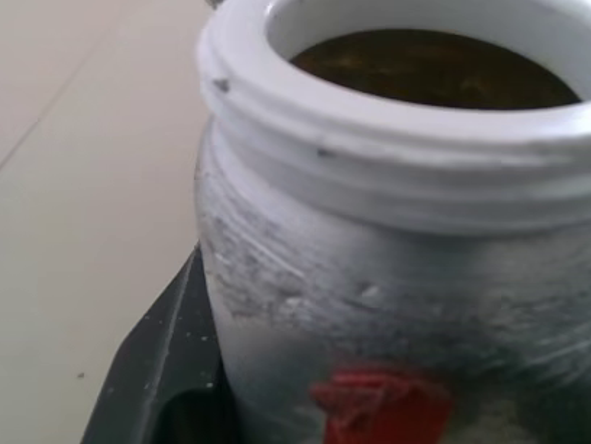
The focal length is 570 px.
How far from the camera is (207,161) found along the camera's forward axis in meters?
0.057

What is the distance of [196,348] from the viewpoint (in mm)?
65

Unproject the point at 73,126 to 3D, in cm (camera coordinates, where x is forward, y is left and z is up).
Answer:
(37.9, 14.7, 6.3)

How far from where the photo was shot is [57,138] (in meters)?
0.369

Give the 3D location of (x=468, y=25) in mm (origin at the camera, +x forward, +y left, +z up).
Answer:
(63, -20, 22)

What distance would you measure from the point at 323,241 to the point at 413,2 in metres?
0.030

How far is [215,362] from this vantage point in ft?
0.209

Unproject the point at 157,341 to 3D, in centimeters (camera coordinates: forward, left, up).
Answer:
(6.6, 1.6, -1.4)

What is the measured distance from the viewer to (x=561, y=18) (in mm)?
58

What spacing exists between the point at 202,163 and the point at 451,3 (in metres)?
0.033

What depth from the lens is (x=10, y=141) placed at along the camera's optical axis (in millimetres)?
368

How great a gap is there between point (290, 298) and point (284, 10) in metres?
0.029

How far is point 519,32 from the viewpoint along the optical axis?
62mm

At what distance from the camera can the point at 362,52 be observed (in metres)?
0.066

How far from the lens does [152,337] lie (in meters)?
0.067

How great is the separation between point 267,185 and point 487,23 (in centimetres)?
3.2
